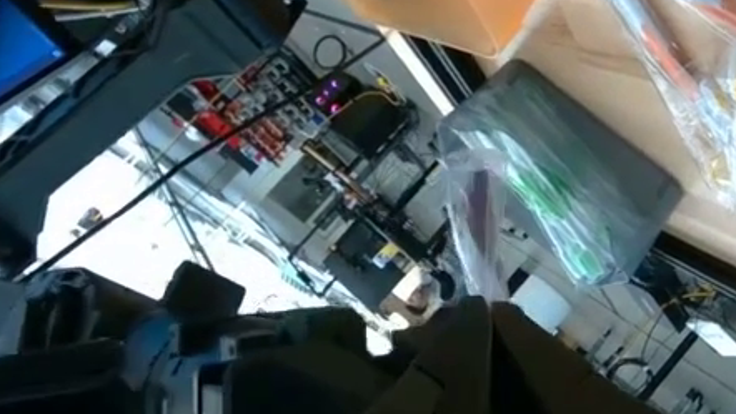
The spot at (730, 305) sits 2.72 metres from the camera.
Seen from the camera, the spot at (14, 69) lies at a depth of 0.63 metres.
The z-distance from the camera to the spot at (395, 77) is 4.05 metres.
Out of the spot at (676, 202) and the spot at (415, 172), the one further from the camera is the spot at (415, 172).
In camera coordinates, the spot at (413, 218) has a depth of 4.76 metres.
